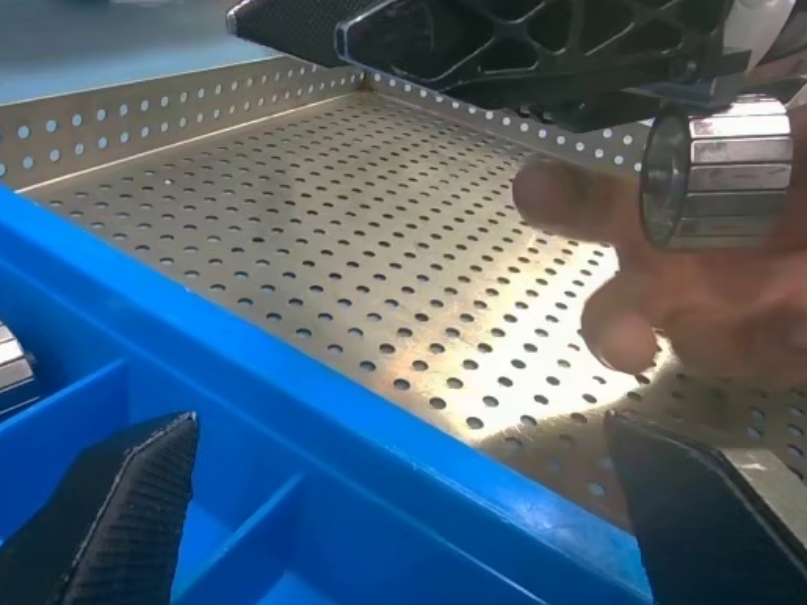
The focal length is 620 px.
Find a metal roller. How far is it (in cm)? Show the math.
Pixel: (715, 181)
Opposite edges: (716, 115), (716, 248)
Size in the image = 248 − 115 = 133 px
True size ≈ 3.1 cm
Distance = focal length × true size ÷ size in the image = 620 × 3.1 ÷ 133 = 14.5 cm
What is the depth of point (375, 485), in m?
0.129
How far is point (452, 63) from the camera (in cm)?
11.4
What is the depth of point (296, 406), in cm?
13.2
